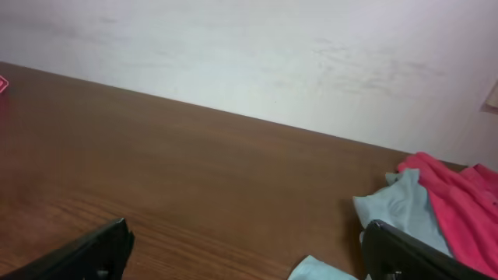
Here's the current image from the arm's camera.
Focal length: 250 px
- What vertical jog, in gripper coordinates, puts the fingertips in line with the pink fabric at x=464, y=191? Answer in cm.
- Down 16.1 centimeters
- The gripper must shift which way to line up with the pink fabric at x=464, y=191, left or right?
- Right
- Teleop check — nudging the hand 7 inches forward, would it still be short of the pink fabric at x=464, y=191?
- Yes
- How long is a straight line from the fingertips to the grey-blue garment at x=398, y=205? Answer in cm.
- 34.4 centimeters
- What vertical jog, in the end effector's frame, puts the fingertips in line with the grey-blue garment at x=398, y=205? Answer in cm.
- Down 16.2 centimeters
